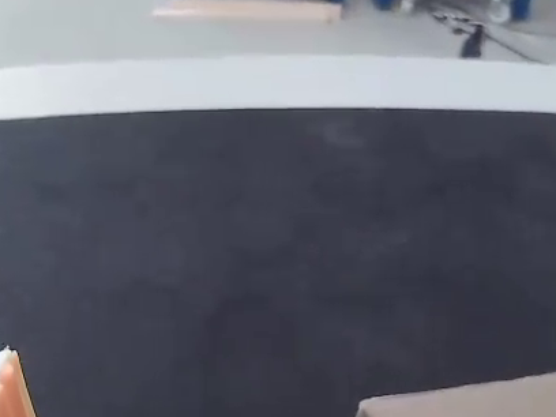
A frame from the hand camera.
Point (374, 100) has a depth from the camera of 880 mm.
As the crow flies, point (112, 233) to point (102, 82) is 294 mm.
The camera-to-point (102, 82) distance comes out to 870 mm.
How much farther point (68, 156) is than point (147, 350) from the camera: 197 mm.
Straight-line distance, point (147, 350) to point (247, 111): 366 mm.
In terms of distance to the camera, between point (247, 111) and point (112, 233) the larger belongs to point (247, 111).
